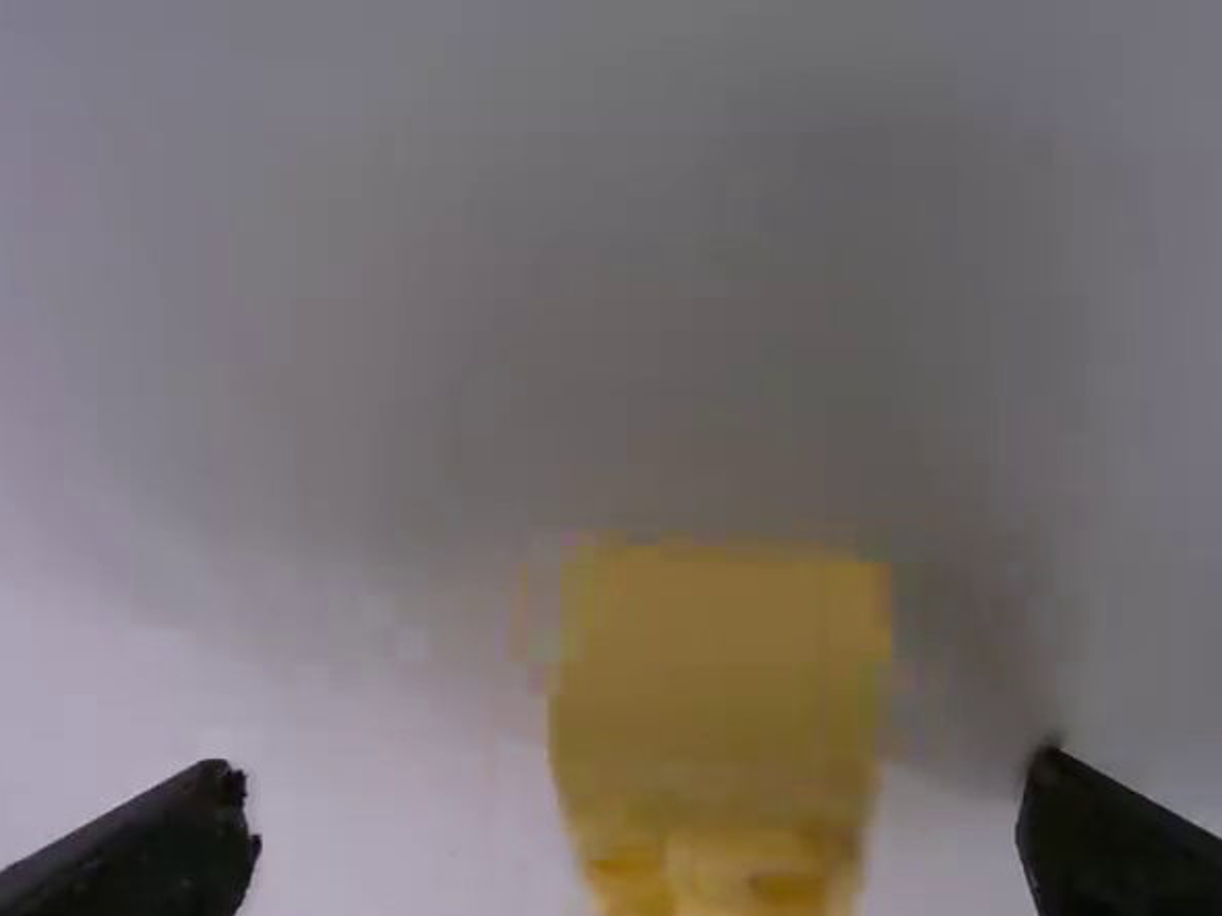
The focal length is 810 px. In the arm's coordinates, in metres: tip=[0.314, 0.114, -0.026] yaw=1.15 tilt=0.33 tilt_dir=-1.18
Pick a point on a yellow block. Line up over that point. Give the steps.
Yellow block: pixel (722, 704)
Going straight down, the gripper lands at: (634, 803)
Gap right in the picture ≈ 0.009 m
Gap up in the picture ≈ 0.022 m
Picture right, in the arm's axes = (cos(yaw), sin(yaw)) = (cos(1.15), sin(1.15)) = (0.408, 0.913)
Picture up, in the arm's axes = (-sin(yaw), cos(yaw)) = (-0.913, 0.408)
Move = gap right · picture right + gap up · picture up = 0.009 · (0.408, 0.913) + 0.022 · (-0.913, 0.408) = (-0.016, 0.017) m
Target = tip + move = (0.314, 0.114) + (-0.016, 0.017) = (0.298, 0.131) m
Distance to move = √((-0.016)² + 0.017²) = 0.023 m
Lined up already (within 0.02 m)? 0.023 ≥ 0.02, so no
